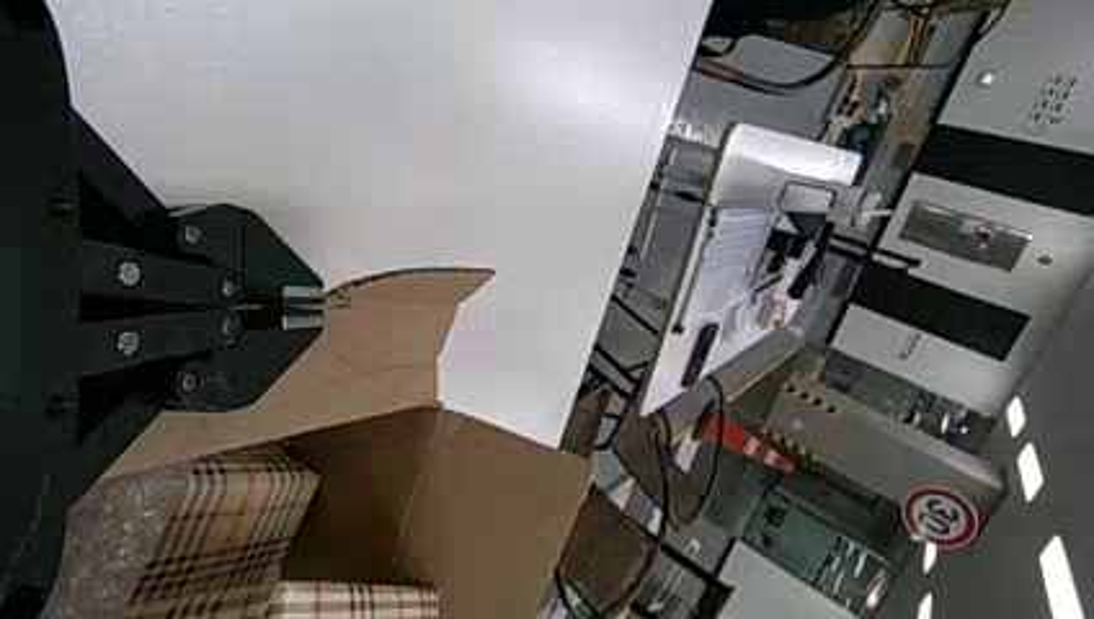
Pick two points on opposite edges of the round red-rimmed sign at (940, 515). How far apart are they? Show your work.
Physical size ≈ 42.9 cm
Edges: (934, 544), (946, 488)
Apparent size = √((946 - 934)² + (544 - 488)²) = 57 px
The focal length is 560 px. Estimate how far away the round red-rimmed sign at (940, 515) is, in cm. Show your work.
Distance = focal length × physical size / apparent size = 560 × 42.9 / 57 = 421.5 cm
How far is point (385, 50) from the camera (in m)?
0.266
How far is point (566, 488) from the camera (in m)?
0.237
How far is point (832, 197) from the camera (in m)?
1.264
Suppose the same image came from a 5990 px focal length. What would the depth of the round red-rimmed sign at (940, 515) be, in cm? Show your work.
Distance = focal length × physical size / apparent size = 5990 × 42.9 / 57 = 4508.3 cm
